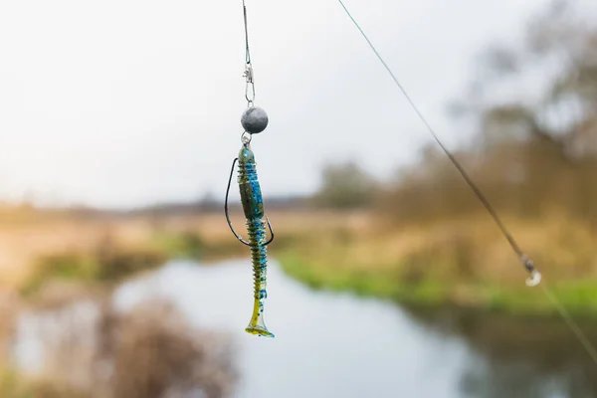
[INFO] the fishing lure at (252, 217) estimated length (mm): 93
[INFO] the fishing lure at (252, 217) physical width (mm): 16
